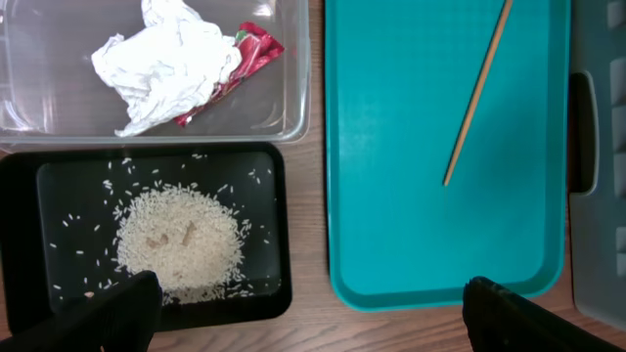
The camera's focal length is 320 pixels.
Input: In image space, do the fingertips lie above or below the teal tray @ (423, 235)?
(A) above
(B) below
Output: (B) below
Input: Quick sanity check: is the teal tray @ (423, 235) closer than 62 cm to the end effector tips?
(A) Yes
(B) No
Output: (A) Yes
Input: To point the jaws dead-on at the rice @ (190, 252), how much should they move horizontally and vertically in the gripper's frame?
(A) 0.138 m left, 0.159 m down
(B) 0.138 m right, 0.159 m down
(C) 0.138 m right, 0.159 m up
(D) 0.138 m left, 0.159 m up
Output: (A) 0.138 m left, 0.159 m down
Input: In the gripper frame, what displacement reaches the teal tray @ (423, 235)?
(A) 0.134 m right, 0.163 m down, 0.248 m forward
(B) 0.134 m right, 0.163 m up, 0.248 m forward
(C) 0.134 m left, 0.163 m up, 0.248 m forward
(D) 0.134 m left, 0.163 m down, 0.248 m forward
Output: (A) 0.134 m right, 0.163 m down, 0.248 m forward
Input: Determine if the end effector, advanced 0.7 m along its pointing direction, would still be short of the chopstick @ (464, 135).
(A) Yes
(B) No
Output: (B) No
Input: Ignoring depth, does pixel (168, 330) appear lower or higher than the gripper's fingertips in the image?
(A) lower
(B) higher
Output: (A) lower
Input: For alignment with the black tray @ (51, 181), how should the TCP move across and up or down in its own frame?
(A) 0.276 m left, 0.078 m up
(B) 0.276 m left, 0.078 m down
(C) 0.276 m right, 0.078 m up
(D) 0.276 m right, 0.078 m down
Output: (B) 0.276 m left, 0.078 m down
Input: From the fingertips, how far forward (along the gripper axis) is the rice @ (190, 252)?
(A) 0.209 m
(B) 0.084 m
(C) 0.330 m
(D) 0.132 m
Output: (A) 0.209 m
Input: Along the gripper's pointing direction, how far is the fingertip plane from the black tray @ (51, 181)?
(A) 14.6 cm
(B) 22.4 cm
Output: (B) 22.4 cm
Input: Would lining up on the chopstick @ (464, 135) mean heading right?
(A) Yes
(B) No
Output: (A) Yes
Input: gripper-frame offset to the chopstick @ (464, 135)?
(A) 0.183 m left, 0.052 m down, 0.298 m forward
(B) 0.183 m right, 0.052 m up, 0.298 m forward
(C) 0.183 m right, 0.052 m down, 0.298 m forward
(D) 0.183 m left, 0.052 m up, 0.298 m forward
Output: (C) 0.183 m right, 0.052 m down, 0.298 m forward
